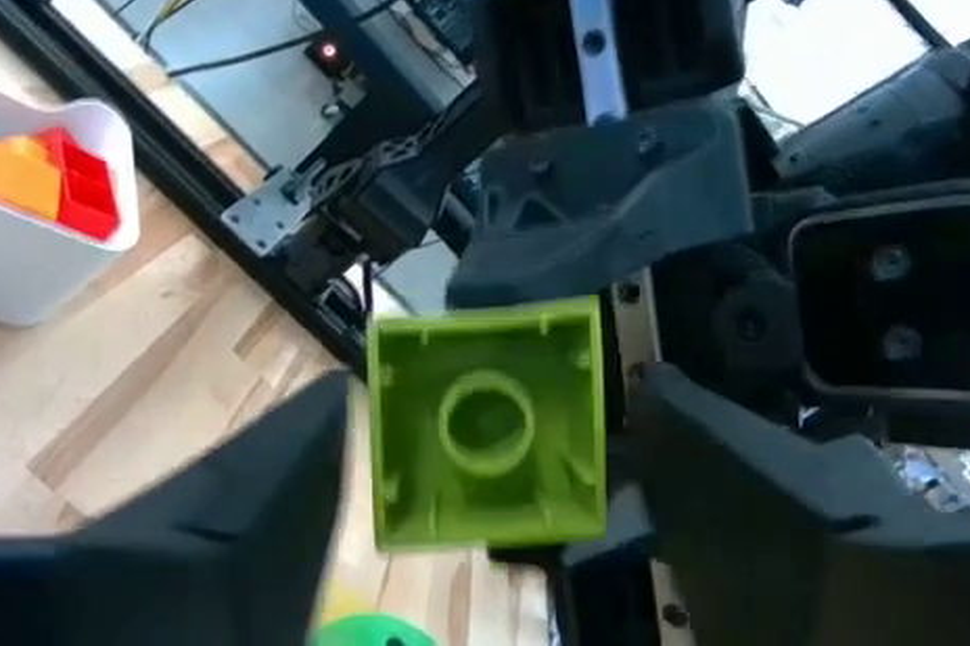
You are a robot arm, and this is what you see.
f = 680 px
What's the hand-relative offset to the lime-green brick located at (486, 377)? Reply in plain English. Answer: The fingertips need to go 0.001m to the left, 0.006m up and 0.005m back.
